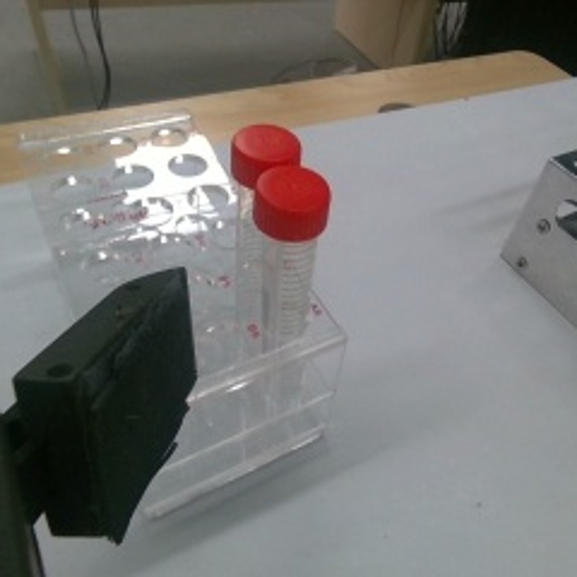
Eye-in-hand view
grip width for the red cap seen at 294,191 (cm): 2.0
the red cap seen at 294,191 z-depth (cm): 13.9
